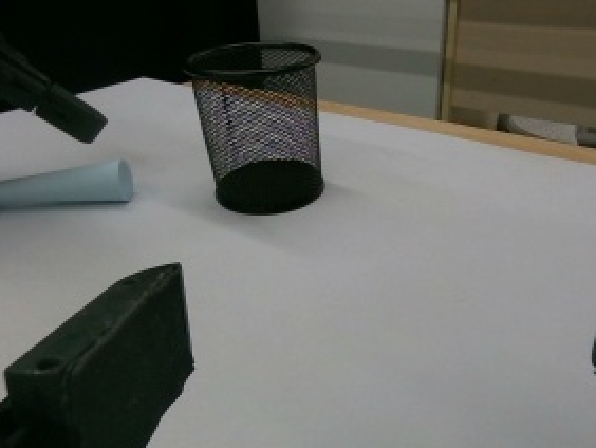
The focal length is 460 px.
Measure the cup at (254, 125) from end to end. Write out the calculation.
Actual size ~ 12.6 cm
Endpoints: (252, 43), (258, 214)
Size in the image = sqrt((258 - 252)**2 + (214 - 43)**2) = 171 px
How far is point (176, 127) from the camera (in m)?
0.487
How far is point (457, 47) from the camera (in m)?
1.403
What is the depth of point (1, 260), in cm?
28.1
